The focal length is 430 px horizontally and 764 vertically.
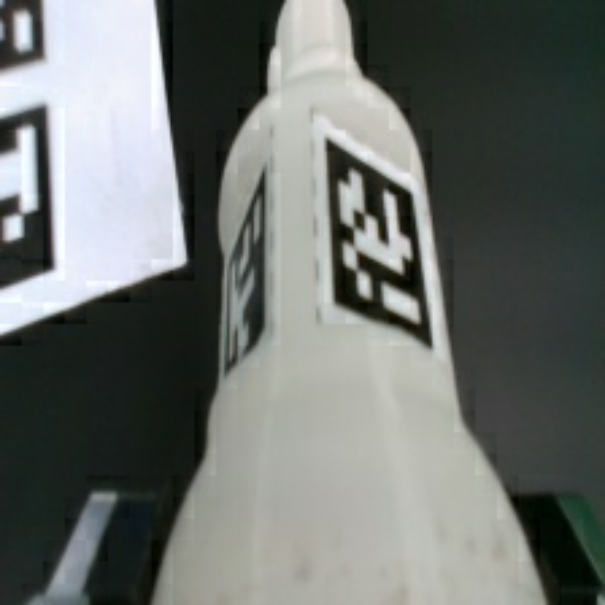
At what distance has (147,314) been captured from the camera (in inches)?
6.91

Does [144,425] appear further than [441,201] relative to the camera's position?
No

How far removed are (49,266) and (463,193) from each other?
0.604ft

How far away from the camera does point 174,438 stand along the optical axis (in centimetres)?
16.5

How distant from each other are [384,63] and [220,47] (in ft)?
0.275

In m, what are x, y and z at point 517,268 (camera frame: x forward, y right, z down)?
(0.199, 0.098, -0.008)

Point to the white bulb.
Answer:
(325,406)

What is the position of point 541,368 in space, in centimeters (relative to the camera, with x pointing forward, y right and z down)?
(18.8, 10.3, 1.7)

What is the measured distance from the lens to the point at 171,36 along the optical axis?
0.693 ft

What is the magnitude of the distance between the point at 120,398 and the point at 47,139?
78 mm

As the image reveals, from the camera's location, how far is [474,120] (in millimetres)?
217

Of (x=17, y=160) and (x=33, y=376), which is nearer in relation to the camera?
(x=33, y=376)

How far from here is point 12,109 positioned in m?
0.191

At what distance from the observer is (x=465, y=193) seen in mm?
206

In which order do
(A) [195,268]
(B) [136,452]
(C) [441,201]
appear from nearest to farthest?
1. (B) [136,452]
2. (A) [195,268]
3. (C) [441,201]

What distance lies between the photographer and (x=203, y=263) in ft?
0.602

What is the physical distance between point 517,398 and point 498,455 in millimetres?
18

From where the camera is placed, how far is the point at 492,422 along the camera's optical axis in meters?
0.180
